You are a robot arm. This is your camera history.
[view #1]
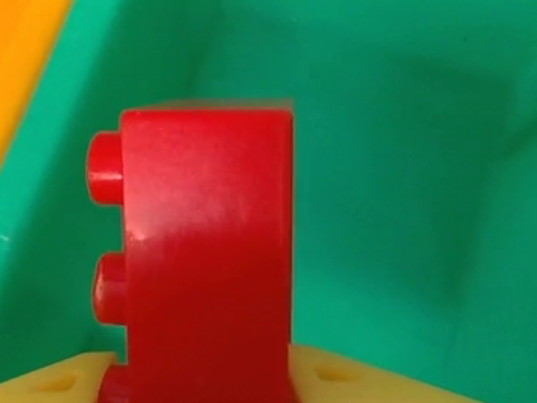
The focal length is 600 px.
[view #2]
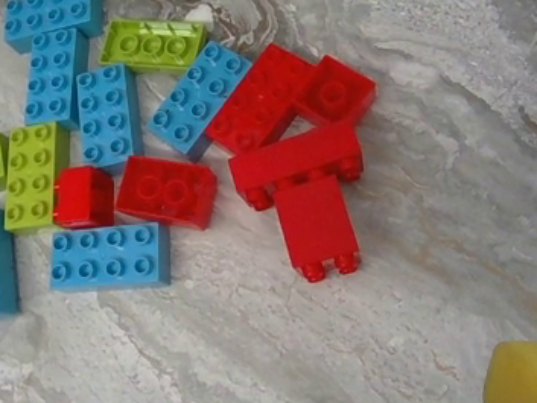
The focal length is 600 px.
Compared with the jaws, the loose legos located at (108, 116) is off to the left.
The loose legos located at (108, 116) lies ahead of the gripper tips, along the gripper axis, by 0.252 m.
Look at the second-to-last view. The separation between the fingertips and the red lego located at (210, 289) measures 0.033 m.
